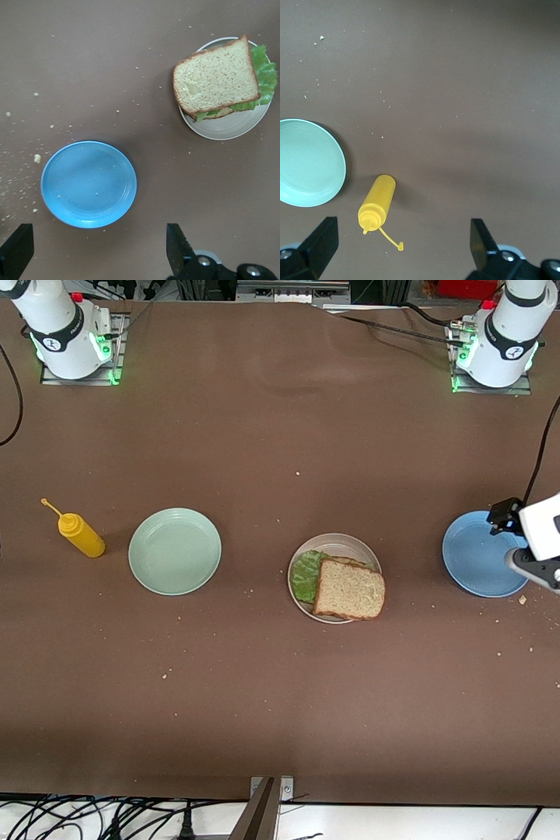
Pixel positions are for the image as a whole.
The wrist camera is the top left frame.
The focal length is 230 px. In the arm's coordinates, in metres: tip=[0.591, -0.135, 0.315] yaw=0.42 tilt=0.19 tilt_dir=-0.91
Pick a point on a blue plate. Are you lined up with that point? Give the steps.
Blue plate: at (88, 183)
Where the gripper would land: (102, 131)
Offset right in the image ~ -0.034 m
Offset up in the image ~ -0.111 m
Image right, in the arm's axes = (cos(yaw), sin(yaw)) = (cos(0.42), sin(0.42)) = (0.913, 0.408)
Image up, in the arm's axes = (-sin(yaw), cos(yaw)) = (-0.408, 0.913)
Move = offset right * image right + offset up * image up = -0.034 * (0.913, 0.408) + (-0.111) * (-0.408, 0.913) = (0.014, -0.115) m
New position = tip + move = (0.591, -0.135) + (0.014, -0.115) = (0.605, -0.250) m
Length of the move = sqrt(0.014**2 + (-0.115)**2) = 0.116 m
Lined up (within 0.02 m)? 0.116 >= 0.02, so no
